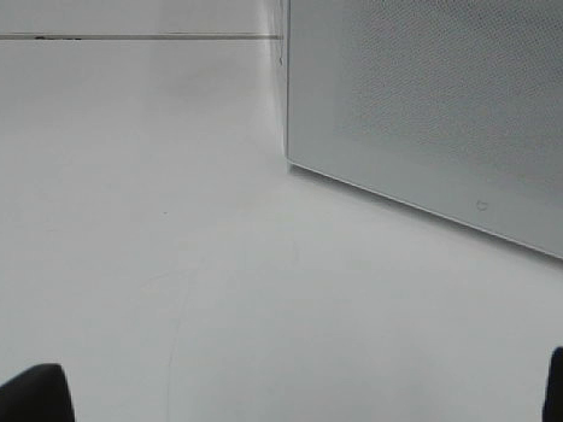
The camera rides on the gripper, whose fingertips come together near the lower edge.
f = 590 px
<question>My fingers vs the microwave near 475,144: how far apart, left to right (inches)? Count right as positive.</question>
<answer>+4.8</answer>
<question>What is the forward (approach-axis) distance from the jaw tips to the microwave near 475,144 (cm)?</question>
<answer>32.2</answer>
